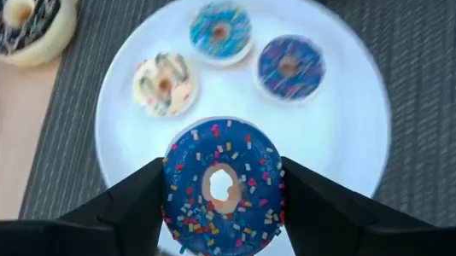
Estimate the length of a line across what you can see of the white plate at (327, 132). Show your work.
True span ≈ 19.2 cm
Edges: (103, 81), (385, 93)
Span in the image = sqrt((385 - 103)^2 + (93 - 81)^2) = 282 px
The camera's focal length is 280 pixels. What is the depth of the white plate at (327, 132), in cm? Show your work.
Distance = focal length * true span / span in the image = 280 * 19.2 / 282 = 19.1 cm
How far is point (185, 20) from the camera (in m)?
0.21
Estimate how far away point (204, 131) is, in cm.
8.9
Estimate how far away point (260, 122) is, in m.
0.20
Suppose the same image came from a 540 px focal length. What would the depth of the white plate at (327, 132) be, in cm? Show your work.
Distance = focal length * true span / span in the image = 540 * 19.2 / 282 = 36.8 cm
